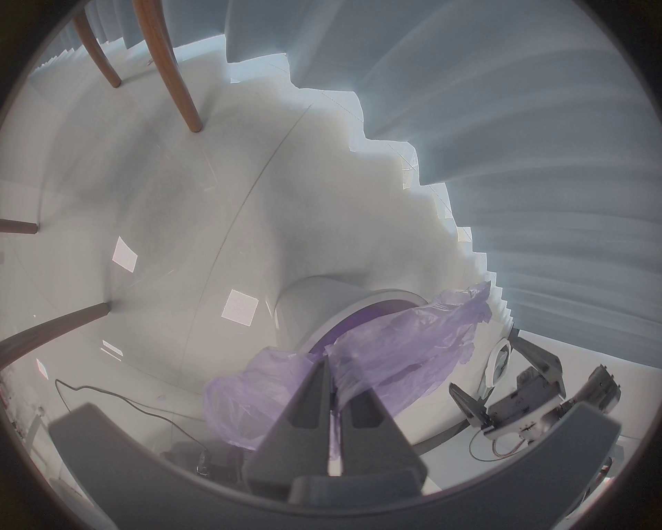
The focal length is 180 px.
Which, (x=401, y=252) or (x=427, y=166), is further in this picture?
(x=401, y=252)

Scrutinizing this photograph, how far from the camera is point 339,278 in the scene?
1.380ft

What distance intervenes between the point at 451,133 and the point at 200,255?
58.0 centimetres

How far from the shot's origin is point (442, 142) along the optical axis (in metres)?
0.32

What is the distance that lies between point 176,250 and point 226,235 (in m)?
0.11

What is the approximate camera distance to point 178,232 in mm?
270

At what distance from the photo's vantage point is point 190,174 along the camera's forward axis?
0.26 metres

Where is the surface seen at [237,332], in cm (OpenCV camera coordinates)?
(-19.6, 14.2, 33.6)

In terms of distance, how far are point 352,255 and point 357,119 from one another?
1.193ft

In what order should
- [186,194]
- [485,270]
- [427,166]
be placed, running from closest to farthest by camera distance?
[186,194] < [427,166] < [485,270]

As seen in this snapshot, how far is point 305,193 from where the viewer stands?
361mm

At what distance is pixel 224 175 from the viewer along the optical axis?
0.951 ft

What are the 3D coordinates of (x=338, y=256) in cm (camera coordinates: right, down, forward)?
(1.7, -2.1, 41.1)

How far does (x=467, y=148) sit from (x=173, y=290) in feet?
2.18

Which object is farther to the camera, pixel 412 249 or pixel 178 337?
pixel 412 249

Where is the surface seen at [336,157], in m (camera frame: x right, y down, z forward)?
(0.013, -0.251, 0.379)

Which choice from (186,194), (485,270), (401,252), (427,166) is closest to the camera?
(186,194)

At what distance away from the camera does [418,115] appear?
0.928 feet

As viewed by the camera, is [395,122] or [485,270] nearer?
[395,122]

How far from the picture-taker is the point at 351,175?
0.40 meters

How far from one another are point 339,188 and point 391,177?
0.17 meters

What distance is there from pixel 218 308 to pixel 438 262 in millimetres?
667

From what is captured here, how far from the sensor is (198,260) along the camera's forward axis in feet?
0.96
